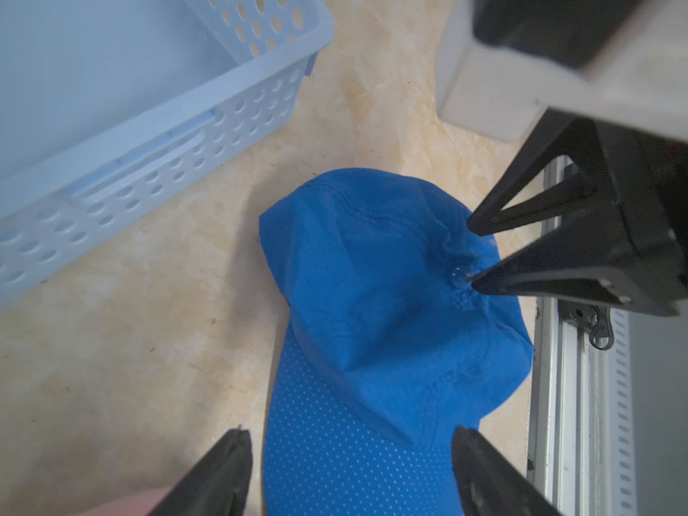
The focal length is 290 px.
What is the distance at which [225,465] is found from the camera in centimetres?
7.2

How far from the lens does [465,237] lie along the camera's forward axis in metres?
0.180

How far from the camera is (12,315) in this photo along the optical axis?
0.141 meters

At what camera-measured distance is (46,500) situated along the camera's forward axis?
12.8 centimetres

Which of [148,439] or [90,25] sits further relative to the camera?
[90,25]

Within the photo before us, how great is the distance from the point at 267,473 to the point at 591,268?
0.599 feet

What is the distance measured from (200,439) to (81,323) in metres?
0.086

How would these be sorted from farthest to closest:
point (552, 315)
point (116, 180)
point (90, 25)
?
1. point (552, 315)
2. point (90, 25)
3. point (116, 180)

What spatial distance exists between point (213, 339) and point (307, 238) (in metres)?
0.084

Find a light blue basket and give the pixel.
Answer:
[122, 178]

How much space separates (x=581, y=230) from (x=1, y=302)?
0.824ft

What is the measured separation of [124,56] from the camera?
19.2cm

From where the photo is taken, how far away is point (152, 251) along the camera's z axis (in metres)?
0.171

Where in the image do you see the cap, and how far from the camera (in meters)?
[368, 290], 0.157 meters

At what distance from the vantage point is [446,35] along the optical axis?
0.071 m

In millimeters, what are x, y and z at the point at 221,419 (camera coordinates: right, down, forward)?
(-71, 87, 162)

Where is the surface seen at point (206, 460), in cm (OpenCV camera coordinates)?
(-3.6, 5.0, 7.3)

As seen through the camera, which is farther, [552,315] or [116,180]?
[552,315]

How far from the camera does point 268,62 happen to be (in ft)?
0.483
